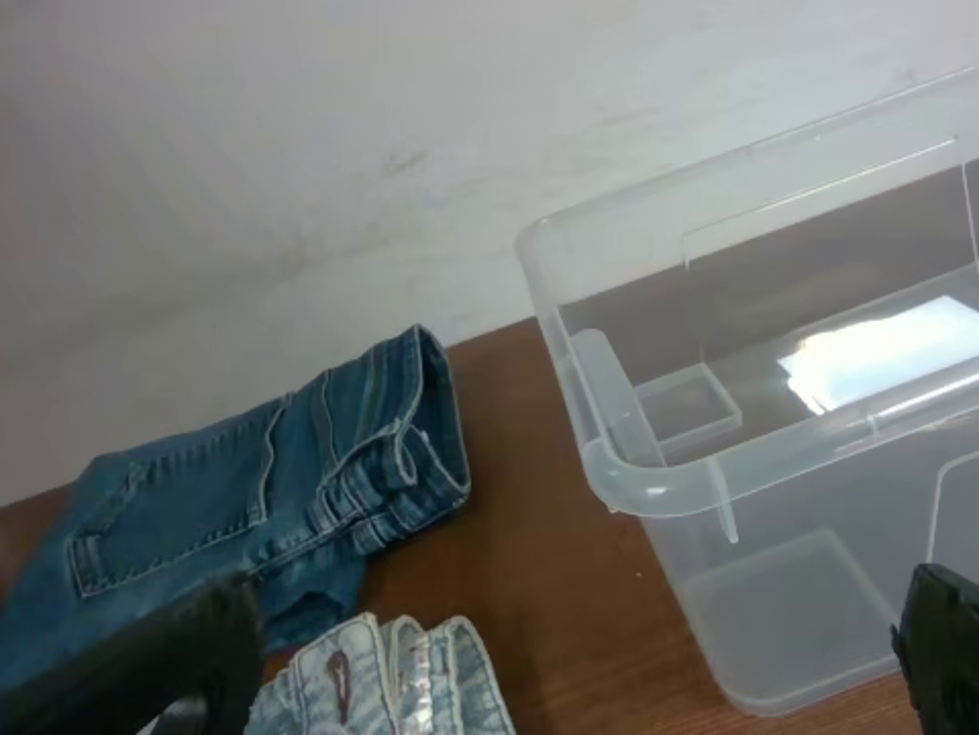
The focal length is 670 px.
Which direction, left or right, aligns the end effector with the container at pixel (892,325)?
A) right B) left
A)

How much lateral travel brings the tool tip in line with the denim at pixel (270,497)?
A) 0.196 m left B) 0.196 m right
A)

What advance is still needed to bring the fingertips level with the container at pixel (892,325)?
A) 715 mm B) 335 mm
B)

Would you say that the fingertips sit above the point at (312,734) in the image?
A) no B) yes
B)

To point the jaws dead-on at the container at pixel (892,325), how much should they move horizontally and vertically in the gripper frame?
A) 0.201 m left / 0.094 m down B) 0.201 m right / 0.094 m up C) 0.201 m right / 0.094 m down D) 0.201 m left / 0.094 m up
C)

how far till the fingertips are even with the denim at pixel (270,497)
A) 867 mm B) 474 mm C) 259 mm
C)

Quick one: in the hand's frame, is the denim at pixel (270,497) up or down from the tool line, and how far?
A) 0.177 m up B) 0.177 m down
B)

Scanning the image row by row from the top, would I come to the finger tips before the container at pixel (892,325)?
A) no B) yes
A)

